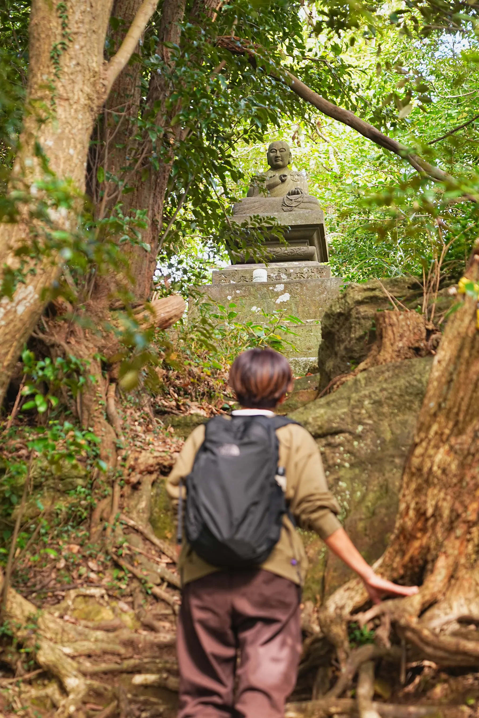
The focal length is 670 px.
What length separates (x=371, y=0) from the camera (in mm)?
7203

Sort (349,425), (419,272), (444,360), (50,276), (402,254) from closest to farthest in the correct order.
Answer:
(444,360) → (50,276) → (349,425) → (419,272) → (402,254)

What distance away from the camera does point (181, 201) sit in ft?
21.8

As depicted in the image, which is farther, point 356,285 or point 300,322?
point 300,322

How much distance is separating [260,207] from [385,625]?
28.5ft

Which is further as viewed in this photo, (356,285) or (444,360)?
(356,285)

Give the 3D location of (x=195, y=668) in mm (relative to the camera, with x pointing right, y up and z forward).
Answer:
(-164, -1147, 2490)

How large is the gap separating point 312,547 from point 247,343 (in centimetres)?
443

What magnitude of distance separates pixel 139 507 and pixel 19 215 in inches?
94.2

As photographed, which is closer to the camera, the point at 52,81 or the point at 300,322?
the point at 52,81

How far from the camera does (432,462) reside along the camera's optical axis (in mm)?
2891

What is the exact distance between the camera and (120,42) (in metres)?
5.75

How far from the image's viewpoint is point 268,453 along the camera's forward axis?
2461mm

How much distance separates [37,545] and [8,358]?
1.38 meters

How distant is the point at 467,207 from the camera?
6328mm

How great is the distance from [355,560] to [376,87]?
17.9 metres

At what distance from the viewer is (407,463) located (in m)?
3.04

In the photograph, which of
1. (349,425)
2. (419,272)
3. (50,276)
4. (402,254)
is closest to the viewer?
(50,276)

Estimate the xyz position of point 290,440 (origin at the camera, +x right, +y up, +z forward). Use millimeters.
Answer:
(198, -317, 2613)

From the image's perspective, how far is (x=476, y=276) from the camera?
306cm

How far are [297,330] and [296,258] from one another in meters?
1.59

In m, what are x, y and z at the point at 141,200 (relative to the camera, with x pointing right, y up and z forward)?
(-0.86, 1.40, 5.95)

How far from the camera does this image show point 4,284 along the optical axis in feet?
8.93
